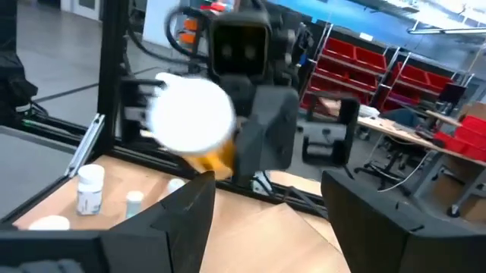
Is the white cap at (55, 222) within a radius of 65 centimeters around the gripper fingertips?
yes
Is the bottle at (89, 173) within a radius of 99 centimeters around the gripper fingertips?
yes
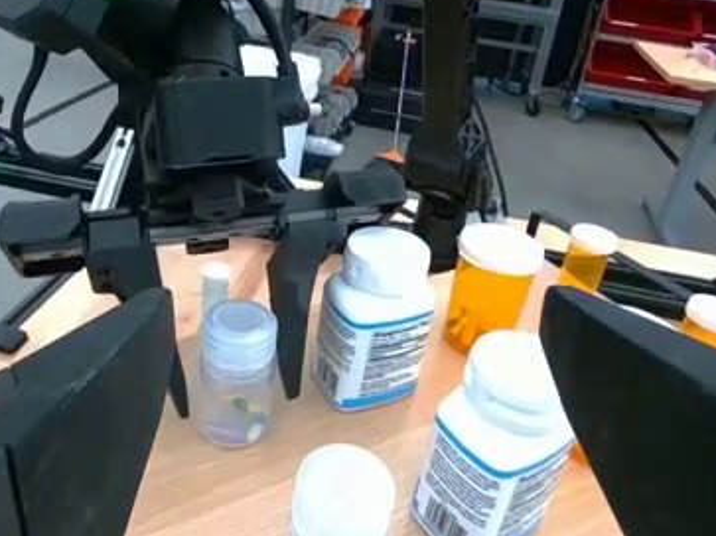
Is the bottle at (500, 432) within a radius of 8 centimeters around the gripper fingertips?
no
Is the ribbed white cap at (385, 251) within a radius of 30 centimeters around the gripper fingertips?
yes
